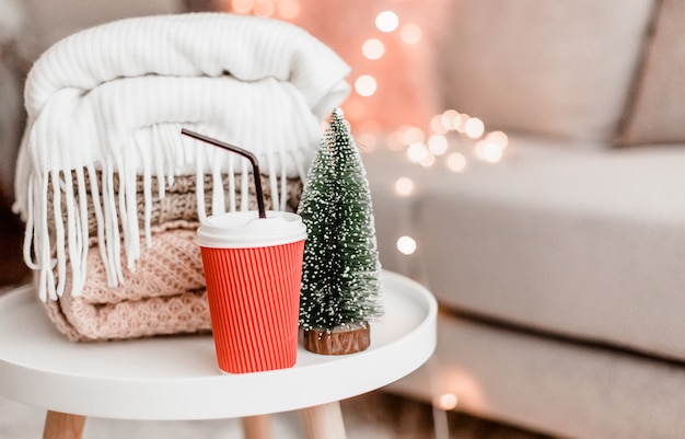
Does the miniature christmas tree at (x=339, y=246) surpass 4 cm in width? Yes.
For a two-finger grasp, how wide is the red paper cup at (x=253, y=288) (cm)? 7.5 cm.
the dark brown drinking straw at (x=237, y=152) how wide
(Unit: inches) 0.2 in.
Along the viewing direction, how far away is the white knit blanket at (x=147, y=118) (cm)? 99.3 cm.
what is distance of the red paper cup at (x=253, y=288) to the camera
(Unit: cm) 89.5 cm.
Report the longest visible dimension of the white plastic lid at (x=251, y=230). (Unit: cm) 8.7 cm.
